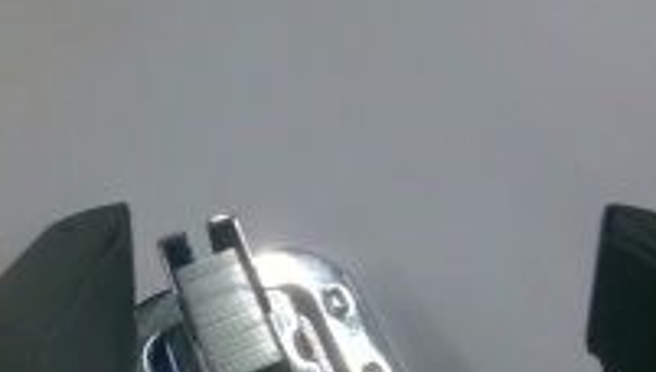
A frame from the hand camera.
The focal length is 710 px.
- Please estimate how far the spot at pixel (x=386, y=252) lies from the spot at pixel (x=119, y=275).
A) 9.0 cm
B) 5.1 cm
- A
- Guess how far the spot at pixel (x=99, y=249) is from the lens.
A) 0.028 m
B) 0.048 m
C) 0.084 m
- C
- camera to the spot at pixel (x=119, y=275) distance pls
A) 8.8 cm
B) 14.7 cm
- A
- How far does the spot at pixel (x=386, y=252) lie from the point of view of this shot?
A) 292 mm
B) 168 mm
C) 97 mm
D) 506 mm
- B
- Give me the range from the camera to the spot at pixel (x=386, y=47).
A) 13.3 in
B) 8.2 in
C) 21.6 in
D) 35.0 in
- B
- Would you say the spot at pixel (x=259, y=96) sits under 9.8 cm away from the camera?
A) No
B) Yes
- A
